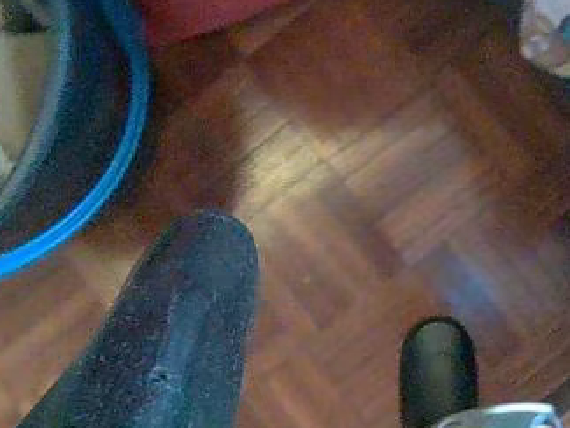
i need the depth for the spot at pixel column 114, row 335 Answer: 2.8 in
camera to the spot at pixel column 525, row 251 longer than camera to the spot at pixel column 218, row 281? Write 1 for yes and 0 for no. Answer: 1
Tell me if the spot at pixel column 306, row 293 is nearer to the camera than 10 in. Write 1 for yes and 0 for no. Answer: 0
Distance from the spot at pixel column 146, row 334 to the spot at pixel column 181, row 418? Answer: 0.4 in
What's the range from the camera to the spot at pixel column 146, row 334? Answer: 2.8 in
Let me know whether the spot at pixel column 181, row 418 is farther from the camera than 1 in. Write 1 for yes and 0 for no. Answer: 1
